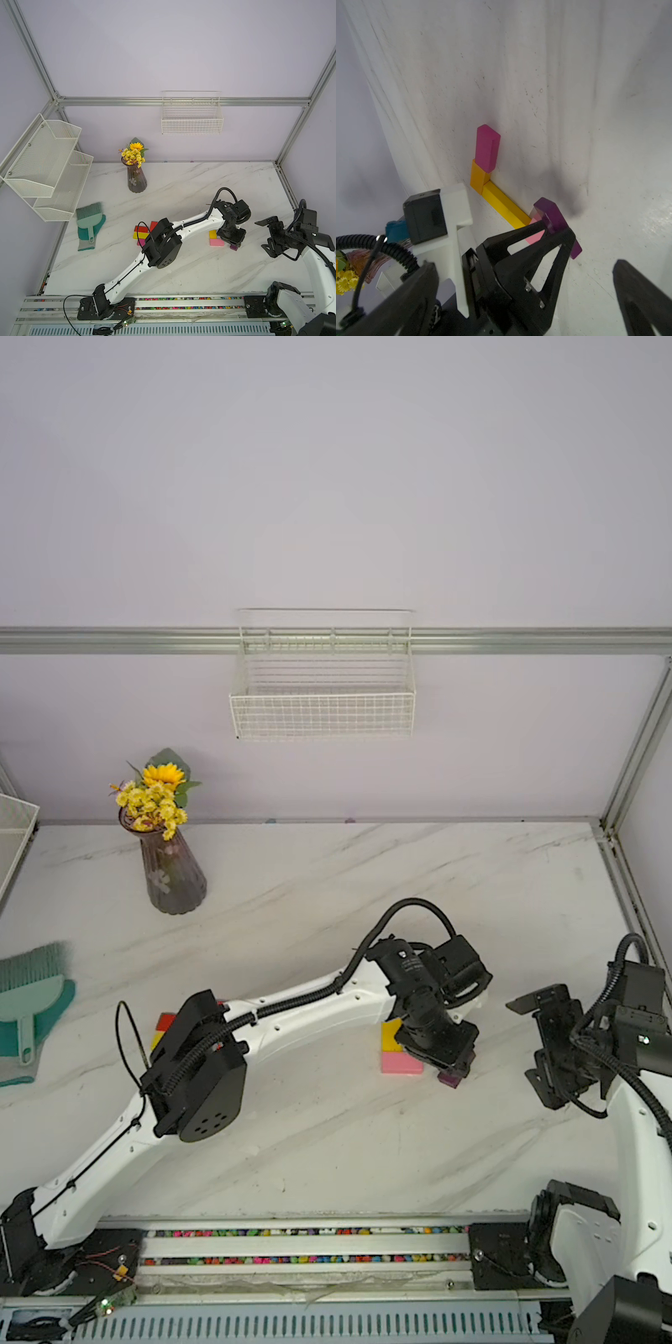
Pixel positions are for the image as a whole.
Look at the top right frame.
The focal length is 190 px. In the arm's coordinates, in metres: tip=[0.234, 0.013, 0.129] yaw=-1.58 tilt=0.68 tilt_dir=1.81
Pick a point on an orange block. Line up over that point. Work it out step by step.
Orange block: pixel (479, 177)
Where the gripper would land: (606, 160)
Offset right in the image ≈ -0.165 m
Offset up in the image ≈ -0.089 m
Image right, in the arm's axes = (cos(yaw), sin(yaw)) = (cos(-1.58), sin(-1.58)) = (-0.009, -1.000)
Image up, in the arm's axes = (-sin(yaw), cos(yaw)) = (1.000, -0.009)
Move = offset right × image right + offset up × image up = -0.165 × (-0.009, -1.000) + (-0.089) × (1.000, -0.009) = (-0.088, 0.166) m
New position = tip + move = (0.234, 0.013) + (-0.088, 0.166) = (0.146, 0.179) m
Length of the move = √((-0.088)² + 0.166²) = 0.188 m
Already lined up (within 0.02 m)? 0.188 ≥ 0.02, so no
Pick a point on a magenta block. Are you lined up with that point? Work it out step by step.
Magenta block: pixel (488, 148)
Where the gripper would land: (606, 160)
Offset right in the image ≈ -0.139 m
Offset up in the image ≈ -0.030 m (measured parallel to the ground, though from here the point appears above the landing spot)
Image right, in the arm's axes = (cos(yaw), sin(yaw)) = (cos(-1.58), sin(-1.58)) = (-0.009, -1.000)
Image up, in the arm's axes = (-sin(yaw), cos(yaw)) = (1.000, -0.009)
Move = offset right × image right + offset up × image up = -0.139 × (-0.009, -1.000) + (-0.030) × (1.000, -0.009) = (-0.029, 0.139) m
New position = tip + move = (0.234, 0.013) + (-0.029, 0.139) = (0.205, 0.152) m
Length of the move = √((-0.029)² + 0.139²) = 0.142 m
Lined up (within 0.02 m)? 0.142 ≥ 0.02, so no
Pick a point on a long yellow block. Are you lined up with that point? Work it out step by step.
Long yellow block: pixel (505, 207)
Where the gripper would land: (606, 160)
Offset right in the image ≈ -0.115 m
Offset up in the image ≈ -0.120 m
Image right, in the arm's axes = (cos(yaw), sin(yaw)) = (cos(-1.58), sin(-1.58)) = (-0.009, -1.000)
Image up, in the arm's axes = (-sin(yaw), cos(yaw)) = (1.000, -0.009)
Move = offset right × image right + offset up × image up = -0.115 × (-0.009, -1.000) + (-0.120) × (1.000, -0.009) = (-0.119, 0.116) m
New position = tip + move = (0.234, 0.013) + (-0.119, 0.116) = (0.115, 0.129) m
Length of the move = √((-0.119)² + 0.116²) = 0.166 m
Lined up (within 0.02 m)? 0.166 ≥ 0.02, so no
